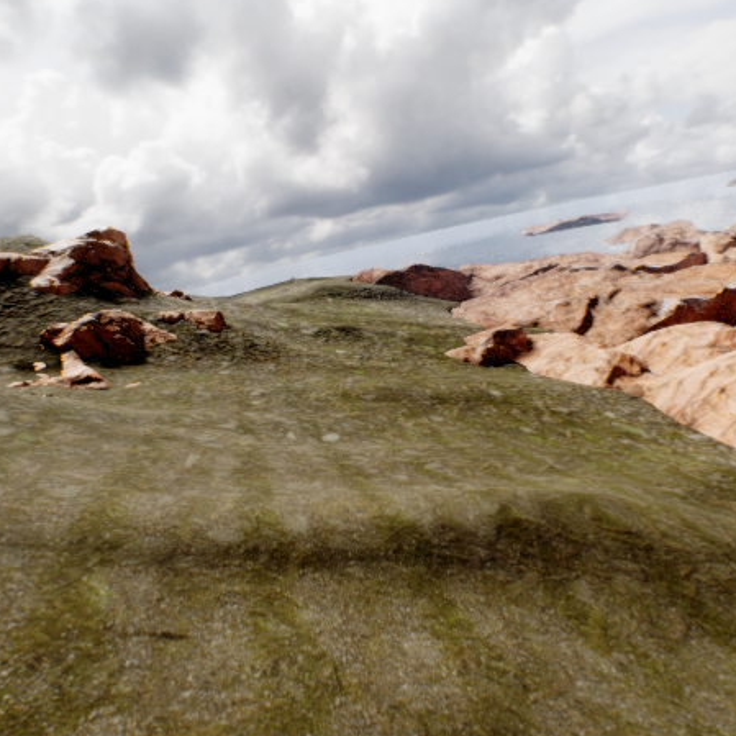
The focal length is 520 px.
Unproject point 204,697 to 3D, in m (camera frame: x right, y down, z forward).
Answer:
(-2.29, 4.54, 7.53)

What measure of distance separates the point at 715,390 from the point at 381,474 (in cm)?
2623

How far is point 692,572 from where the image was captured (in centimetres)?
1393

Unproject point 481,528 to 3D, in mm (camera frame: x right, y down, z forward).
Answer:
(2796, 3965, 13548)

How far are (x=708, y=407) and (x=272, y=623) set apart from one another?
3326cm

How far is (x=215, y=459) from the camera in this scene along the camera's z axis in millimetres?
16848

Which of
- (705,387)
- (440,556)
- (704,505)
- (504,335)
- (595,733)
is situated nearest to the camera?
(595,733)

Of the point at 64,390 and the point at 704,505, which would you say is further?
the point at 64,390

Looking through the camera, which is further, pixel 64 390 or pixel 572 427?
pixel 572 427

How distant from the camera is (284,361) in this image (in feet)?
129

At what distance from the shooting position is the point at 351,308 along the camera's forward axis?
247 ft

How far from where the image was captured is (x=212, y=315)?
135 ft

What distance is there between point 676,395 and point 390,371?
19682 millimetres

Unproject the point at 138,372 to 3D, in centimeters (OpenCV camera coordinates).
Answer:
(-1461, 24, 3286)

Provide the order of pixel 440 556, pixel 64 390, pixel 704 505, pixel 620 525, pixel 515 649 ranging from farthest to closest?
pixel 64 390, pixel 704 505, pixel 620 525, pixel 440 556, pixel 515 649

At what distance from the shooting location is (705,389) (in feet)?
112

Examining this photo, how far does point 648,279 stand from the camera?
79.8m

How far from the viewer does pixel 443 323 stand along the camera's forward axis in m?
68.1

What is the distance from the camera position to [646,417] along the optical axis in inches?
1377

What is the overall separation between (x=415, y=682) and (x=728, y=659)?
23.3ft

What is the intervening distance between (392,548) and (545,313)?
65.9m

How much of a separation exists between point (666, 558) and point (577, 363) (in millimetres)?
34106

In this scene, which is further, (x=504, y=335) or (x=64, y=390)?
(x=504, y=335)
